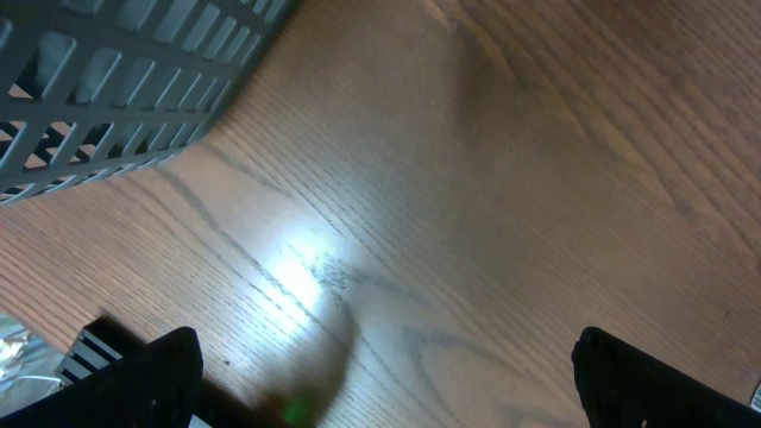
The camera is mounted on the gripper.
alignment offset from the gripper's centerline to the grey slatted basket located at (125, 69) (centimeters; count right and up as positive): [-11.1, 5.6]
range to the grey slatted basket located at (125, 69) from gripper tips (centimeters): 16.3
